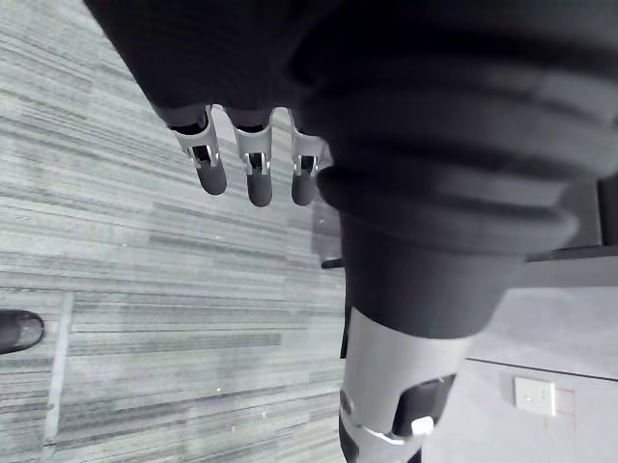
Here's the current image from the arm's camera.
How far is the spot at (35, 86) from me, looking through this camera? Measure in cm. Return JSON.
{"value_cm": 50}
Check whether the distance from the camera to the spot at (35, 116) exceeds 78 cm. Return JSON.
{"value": false}
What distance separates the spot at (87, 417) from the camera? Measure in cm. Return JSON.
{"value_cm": 50}
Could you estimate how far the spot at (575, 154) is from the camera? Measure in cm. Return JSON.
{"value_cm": 5}
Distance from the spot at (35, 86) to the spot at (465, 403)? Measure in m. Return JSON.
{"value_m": 1.35}
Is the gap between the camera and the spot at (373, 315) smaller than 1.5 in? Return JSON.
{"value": false}
